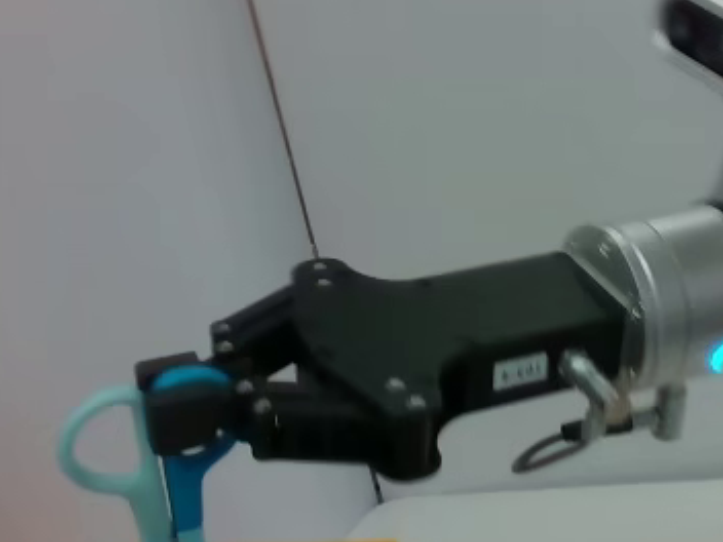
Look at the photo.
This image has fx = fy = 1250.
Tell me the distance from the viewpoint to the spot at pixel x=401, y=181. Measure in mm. About 870 millimetres.
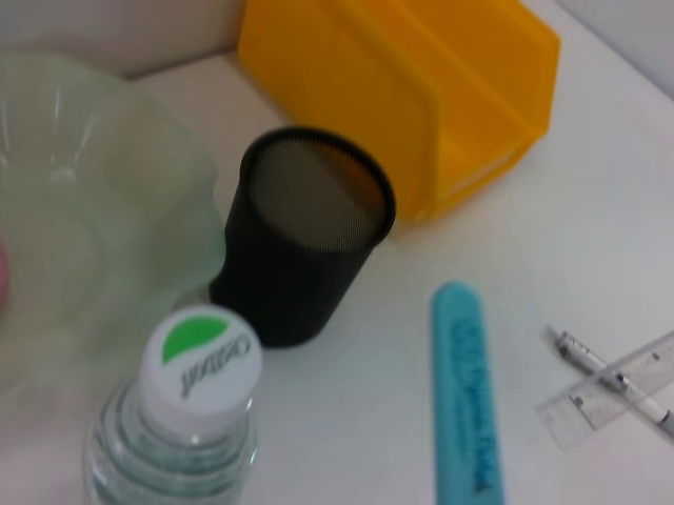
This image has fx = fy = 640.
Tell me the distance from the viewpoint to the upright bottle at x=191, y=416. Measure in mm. About 167 millimetres.
